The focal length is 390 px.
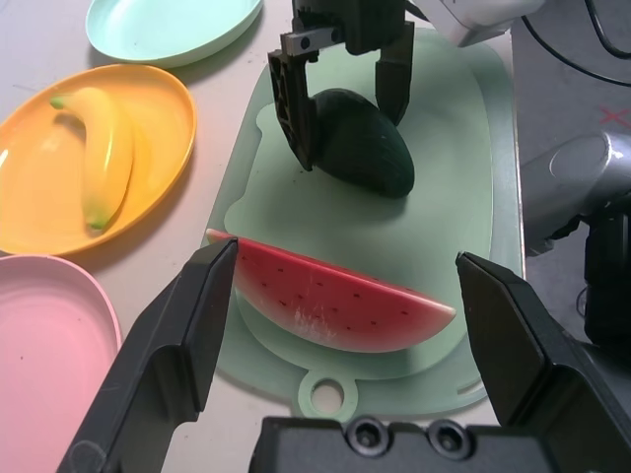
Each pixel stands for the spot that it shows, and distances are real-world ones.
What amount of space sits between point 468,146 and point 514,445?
263 millimetres

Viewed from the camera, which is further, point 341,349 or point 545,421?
point 341,349

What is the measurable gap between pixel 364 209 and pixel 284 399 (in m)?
0.137

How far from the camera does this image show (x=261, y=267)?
7.86 inches

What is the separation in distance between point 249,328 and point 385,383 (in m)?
0.093

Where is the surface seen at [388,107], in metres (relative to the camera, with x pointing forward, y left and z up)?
(0.280, -0.052, 0.094)

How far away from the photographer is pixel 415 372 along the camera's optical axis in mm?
225

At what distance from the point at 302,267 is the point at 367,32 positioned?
12.8cm

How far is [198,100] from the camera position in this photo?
14.40 inches

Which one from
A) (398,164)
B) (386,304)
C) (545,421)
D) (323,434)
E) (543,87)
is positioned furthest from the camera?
(543,87)

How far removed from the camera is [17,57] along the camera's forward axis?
45.0 centimetres

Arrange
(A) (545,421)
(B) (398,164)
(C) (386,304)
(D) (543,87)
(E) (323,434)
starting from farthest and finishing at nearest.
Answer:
(D) (543,87), (B) (398,164), (C) (386,304), (A) (545,421), (E) (323,434)

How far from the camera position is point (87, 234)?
31.1cm

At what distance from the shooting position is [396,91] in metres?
0.271

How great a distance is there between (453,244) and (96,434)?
23.0cm

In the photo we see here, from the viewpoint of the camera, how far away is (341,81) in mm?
341

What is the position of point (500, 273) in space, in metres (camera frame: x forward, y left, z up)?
(0.103, -0.049, -0.009)

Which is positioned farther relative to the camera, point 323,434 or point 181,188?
point 181,188

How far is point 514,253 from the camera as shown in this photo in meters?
0.243

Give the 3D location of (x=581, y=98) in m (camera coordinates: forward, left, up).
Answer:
(1.274, -0.874, 0.463)

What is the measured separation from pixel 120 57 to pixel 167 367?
398 mm

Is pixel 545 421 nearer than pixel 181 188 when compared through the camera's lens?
Yes

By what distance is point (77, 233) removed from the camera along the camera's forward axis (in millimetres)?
313
